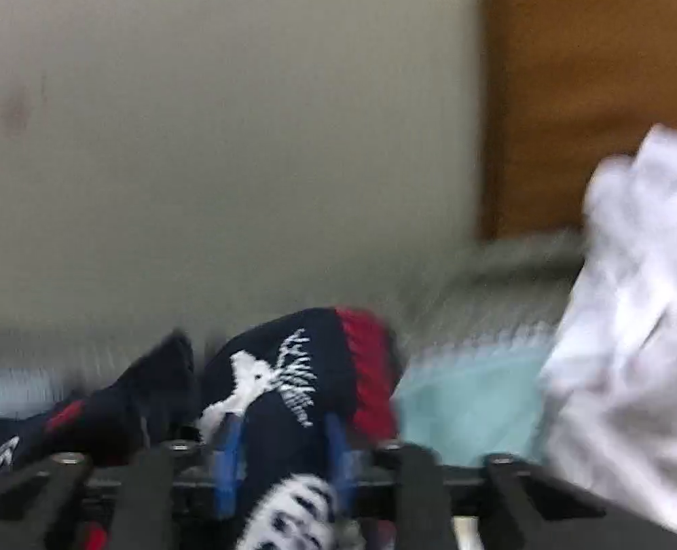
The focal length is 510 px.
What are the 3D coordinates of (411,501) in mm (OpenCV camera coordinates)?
(12, 36, 75)

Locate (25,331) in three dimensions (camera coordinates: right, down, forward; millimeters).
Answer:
(-303, 49, 421)

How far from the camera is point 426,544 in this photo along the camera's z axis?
64 millimetres

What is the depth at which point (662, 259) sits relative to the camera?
0.615 feet

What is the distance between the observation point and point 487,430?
0.210 meters

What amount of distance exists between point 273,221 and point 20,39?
23.3cm

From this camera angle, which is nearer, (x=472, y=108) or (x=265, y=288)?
(x=472, y=108)

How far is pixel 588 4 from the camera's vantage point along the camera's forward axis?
0.202 meters

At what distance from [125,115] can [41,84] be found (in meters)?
0.078

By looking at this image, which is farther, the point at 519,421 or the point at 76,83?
the point at 76,83

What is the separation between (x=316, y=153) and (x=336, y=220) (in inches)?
1.69

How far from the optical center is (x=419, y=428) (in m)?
0.225

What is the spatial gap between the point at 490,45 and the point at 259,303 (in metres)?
0.222

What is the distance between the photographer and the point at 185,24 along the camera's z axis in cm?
26.1

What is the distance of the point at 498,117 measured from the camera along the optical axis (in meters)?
0.253

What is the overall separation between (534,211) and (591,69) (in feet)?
0.287

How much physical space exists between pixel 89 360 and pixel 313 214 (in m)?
0.234

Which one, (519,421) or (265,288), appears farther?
(265,288)

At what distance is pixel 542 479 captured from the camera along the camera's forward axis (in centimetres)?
7.9

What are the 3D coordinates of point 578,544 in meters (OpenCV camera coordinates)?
(0.036, 0.038, 0.060)

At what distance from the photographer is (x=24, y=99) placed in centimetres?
30.6
